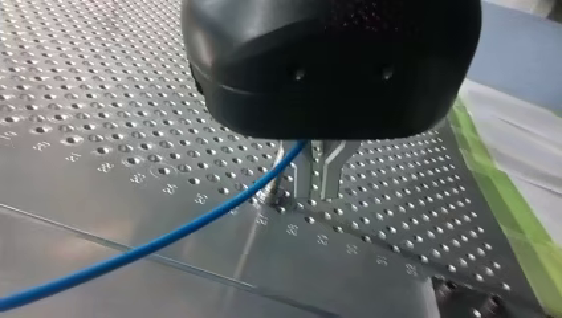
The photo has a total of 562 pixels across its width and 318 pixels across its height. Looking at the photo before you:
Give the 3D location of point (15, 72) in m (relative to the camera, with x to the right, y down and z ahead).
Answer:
(-0.202, -0.074, 0.301)

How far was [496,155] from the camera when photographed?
48.2cm

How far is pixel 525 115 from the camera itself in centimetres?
73.1

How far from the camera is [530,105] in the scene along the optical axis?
81.0cm

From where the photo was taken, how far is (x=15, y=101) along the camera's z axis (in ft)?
0.893

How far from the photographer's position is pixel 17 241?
185mm

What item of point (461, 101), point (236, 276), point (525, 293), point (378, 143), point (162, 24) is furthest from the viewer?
point (461, 101)

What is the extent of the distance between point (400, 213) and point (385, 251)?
5.3 centimetres

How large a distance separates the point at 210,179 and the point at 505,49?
1.011 metres

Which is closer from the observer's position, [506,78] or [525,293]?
[525,293]

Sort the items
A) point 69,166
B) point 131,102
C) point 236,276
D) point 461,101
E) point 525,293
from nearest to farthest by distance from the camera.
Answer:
point 236,276 → point 69,166 → point 525,293 → point 131,102 → point 461,101

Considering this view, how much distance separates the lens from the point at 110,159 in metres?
0.253

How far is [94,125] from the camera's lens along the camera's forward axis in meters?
0.278

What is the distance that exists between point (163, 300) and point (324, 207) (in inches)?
5.24

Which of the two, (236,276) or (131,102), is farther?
(131,102)

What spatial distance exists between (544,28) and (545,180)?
896mm

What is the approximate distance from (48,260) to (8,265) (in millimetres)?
15

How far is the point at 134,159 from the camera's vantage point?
26.1 centimetres

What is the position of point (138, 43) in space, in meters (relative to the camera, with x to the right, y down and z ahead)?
(-0.153, -0.134, 0.420)

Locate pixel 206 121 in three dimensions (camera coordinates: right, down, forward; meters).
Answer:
(-0.065, -0.041, 0.330)

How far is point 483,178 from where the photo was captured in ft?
1.352

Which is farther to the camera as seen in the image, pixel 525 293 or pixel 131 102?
pixel 131 102

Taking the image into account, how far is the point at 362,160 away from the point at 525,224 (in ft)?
0.508
